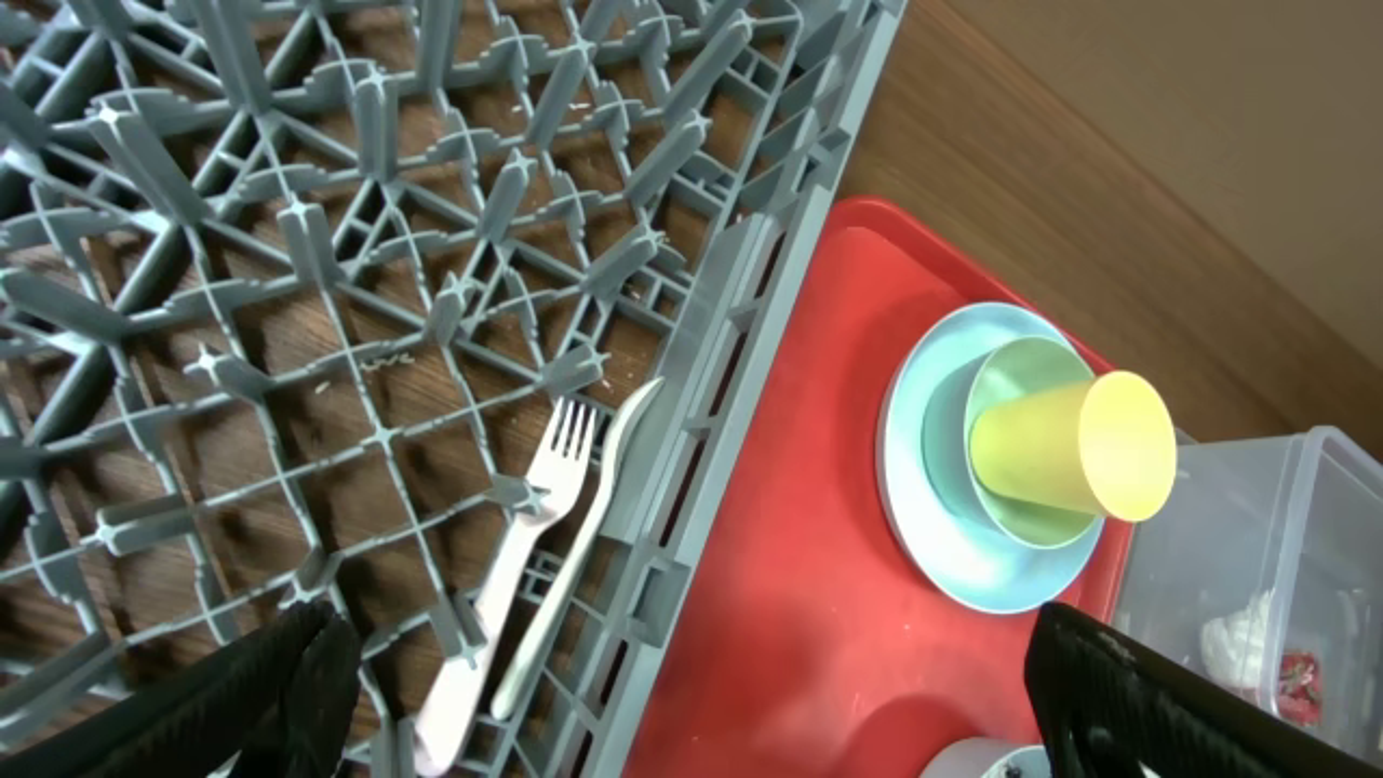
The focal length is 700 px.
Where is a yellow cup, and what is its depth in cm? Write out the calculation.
Pixel: (1072, 446)
Opposite edges: (1073, 383), (1073, 508)
Size in the image = 508 - 383 = 125 px
Actual size ≈ 6.5 cm
Depth = focal length × actual size / size in the image = 700 × 6.5 / 125 = 36.4 cm
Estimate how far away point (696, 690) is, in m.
0.347
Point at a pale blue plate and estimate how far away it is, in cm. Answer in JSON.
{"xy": [1001, 575], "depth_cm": 42.5}
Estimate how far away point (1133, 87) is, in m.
0.474
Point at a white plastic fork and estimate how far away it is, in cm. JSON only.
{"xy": [558, 467], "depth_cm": 30.2}
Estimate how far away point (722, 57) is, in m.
0.338
